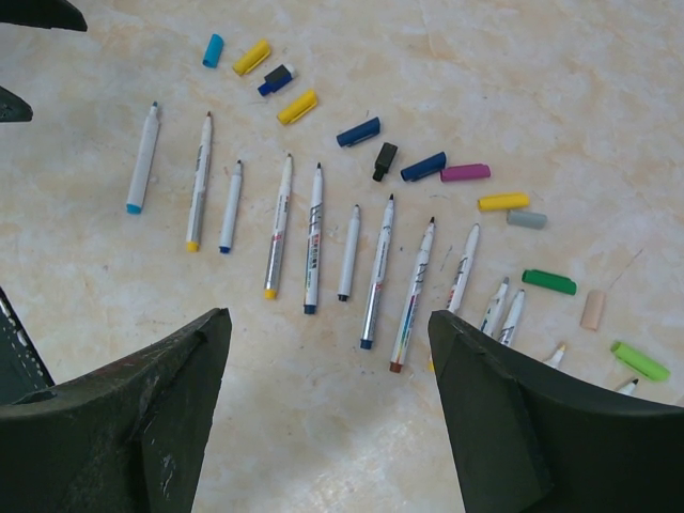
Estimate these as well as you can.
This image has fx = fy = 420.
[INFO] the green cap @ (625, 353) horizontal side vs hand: right
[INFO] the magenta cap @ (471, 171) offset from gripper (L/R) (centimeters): right: 12
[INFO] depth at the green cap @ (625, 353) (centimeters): 33
